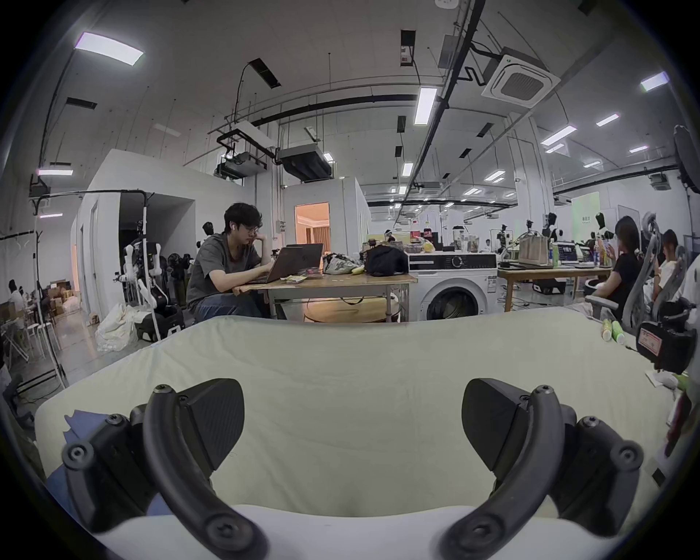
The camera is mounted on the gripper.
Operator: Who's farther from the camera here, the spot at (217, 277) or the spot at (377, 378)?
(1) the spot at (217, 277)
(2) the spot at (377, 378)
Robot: 1
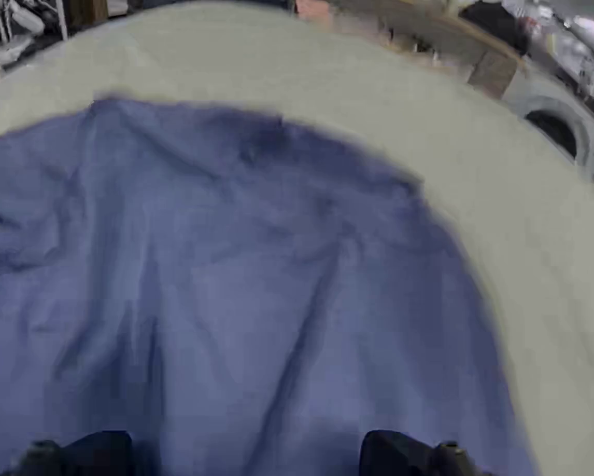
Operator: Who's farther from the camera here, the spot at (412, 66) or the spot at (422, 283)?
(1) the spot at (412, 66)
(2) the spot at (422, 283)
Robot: 1
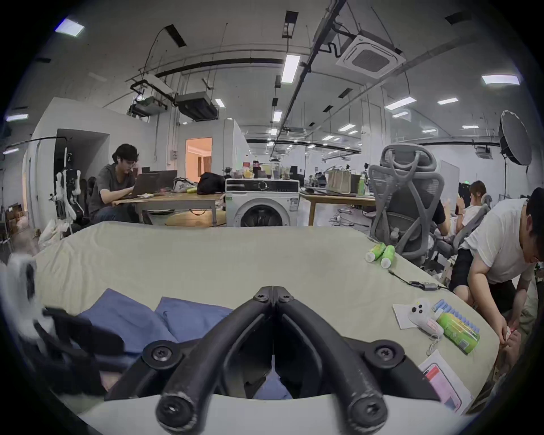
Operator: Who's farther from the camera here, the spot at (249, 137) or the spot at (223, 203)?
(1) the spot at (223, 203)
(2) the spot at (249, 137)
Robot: 2
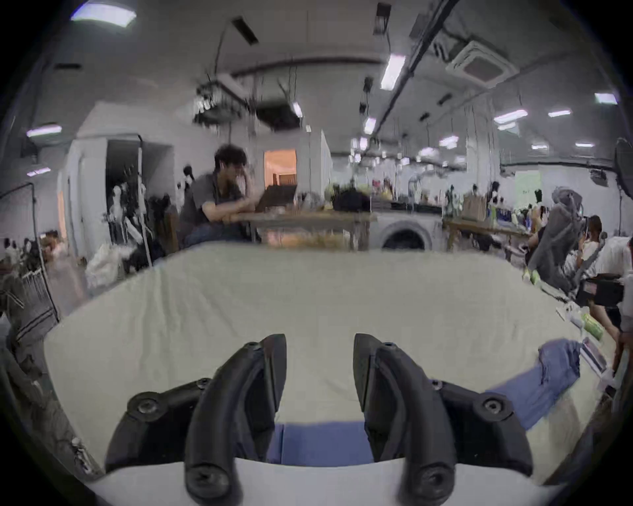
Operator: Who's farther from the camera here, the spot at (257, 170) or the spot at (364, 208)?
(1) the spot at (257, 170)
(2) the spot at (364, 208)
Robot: 1
